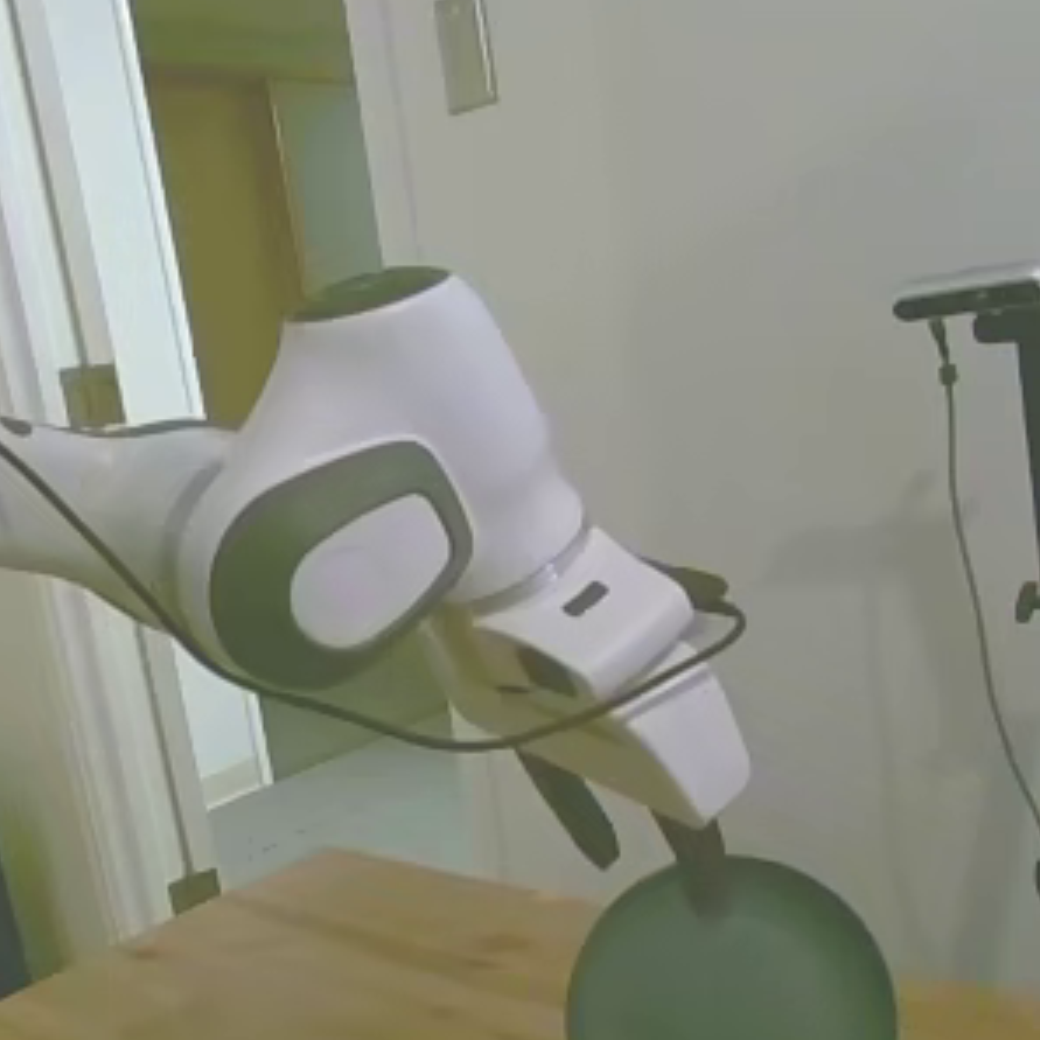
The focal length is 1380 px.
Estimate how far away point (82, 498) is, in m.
0.58
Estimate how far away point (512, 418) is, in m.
0.56
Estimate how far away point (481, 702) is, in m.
0.71
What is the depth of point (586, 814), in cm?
74.5
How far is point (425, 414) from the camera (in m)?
0.54
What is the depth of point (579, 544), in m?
0.60
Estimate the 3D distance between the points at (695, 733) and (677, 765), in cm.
1.5
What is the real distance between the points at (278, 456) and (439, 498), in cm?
6.3
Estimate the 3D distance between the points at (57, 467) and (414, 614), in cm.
16.7
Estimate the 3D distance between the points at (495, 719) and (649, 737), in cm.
15.2
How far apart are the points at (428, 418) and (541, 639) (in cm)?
10.3
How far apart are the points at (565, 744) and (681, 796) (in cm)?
8.6
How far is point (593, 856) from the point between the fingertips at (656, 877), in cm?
4.1
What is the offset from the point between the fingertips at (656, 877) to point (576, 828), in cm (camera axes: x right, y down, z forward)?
-4.2, -2.5, 1.3
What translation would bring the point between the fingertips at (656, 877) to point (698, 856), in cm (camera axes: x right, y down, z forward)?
1.4, -1.9, -6.7
